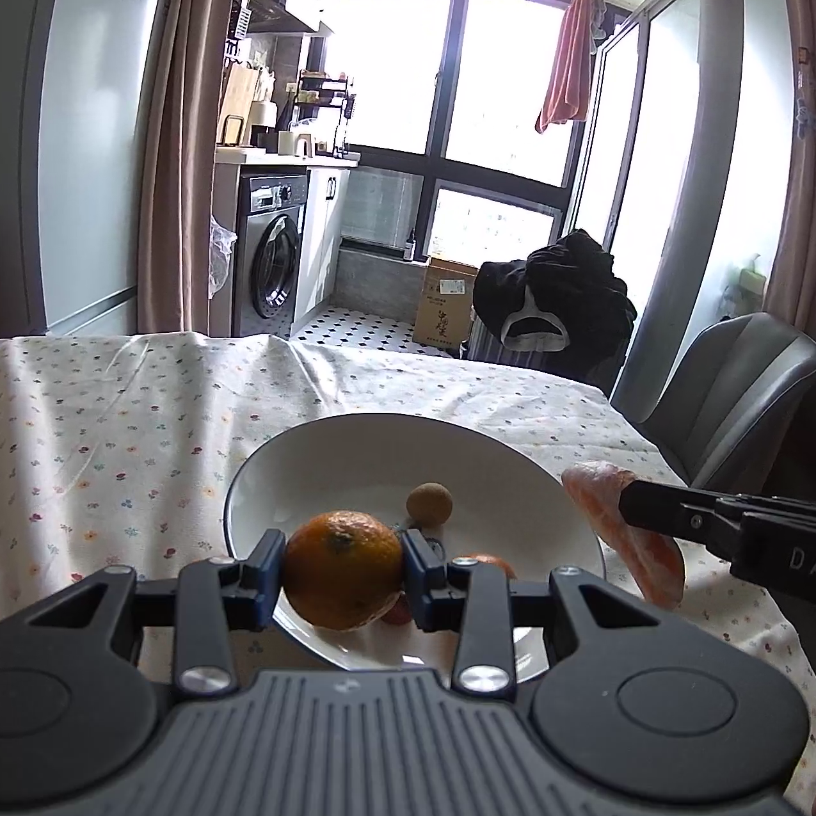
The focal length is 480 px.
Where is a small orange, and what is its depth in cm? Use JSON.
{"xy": [344, 559], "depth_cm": 12.5}
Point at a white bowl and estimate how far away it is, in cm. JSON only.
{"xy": [355, 460], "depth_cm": 31.1}
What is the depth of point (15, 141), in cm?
62.4
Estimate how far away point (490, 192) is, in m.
2.440
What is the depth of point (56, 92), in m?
0.607
